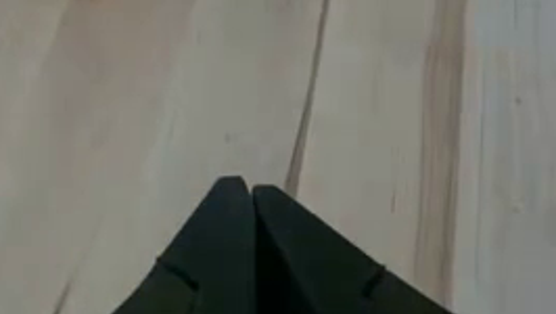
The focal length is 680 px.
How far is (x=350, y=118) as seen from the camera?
206 mm

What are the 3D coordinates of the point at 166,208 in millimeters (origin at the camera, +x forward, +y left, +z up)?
(192, 32, -14)

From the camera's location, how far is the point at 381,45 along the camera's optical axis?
0.714 ft

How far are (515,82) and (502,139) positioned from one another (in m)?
0.020

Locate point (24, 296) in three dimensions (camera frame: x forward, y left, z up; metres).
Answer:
(0.179, 0.068, -0.037)

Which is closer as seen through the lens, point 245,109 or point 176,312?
point 176,312

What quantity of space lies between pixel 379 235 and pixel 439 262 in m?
0.017

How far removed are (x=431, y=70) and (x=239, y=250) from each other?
0.147 m

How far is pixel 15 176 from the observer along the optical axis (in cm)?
19.3

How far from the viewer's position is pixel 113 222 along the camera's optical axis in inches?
7.44

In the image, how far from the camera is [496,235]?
19.2 cm

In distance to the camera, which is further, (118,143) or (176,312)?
(118,143)

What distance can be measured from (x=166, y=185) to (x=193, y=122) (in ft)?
0.071

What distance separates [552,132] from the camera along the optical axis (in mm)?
205

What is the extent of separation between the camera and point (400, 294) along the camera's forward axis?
0.073 meters

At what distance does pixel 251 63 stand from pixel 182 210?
53 mm

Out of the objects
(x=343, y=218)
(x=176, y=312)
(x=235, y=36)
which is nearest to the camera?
(x=176, y=312)

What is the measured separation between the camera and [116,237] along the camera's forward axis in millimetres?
187

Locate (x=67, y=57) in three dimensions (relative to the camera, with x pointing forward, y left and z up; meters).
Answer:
(0.212, 0.068, 0.032)

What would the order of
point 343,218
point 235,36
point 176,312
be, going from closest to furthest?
point 176,312
point 343,218
point 235,36

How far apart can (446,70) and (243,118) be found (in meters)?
0.064

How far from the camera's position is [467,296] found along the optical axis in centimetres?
18.4
